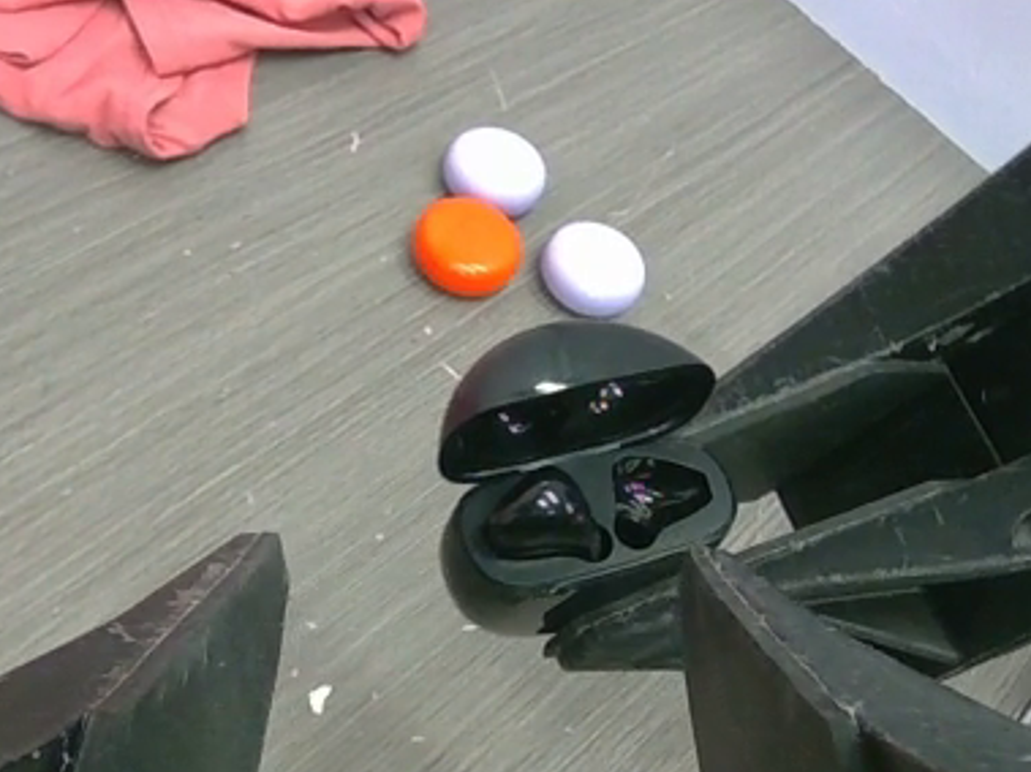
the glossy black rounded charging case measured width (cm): 4.1
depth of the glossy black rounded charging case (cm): 16.2
